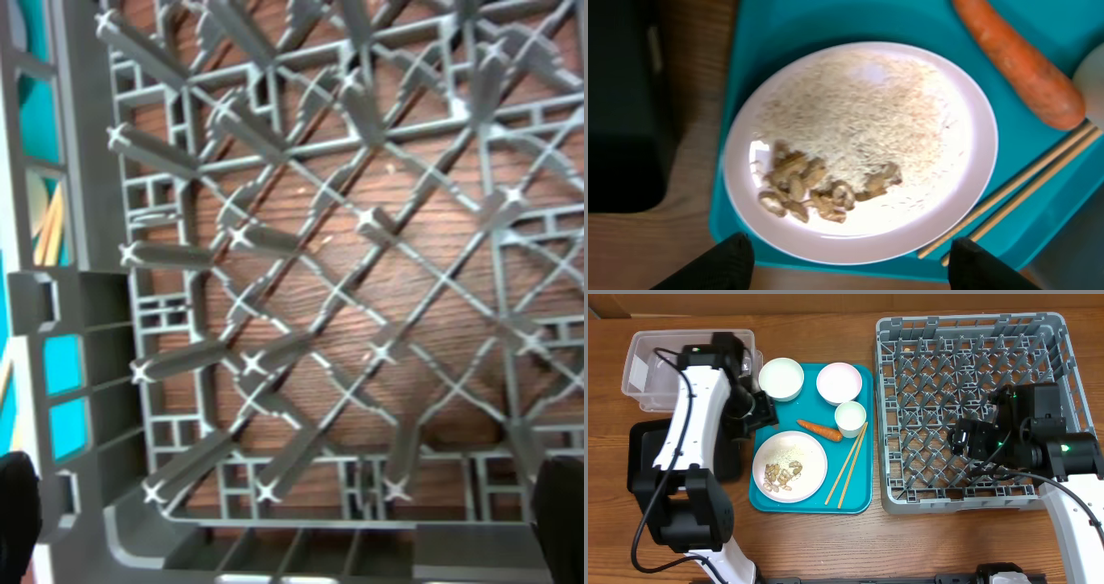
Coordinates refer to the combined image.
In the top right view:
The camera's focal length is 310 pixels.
What's the range from the camera to the round white plate at 861,147?
8.1 inches

From where this photo was taken, how far away is the point at 720,51?
7.2 inches

Which of the point at 662,72 or the point at 895,221 is the shorter distance from the camera?
the point at 662,72

I want to know how far the point at 678,125 is from the camera.
8.1 inches

Please estimate how far the round white plate at 861,147 lies from the point at 691,30.
4.8 inches

Determine whether the point at 818,48 is positioned at a distance of less than 15 inches from the camera. Yes or no?
yes

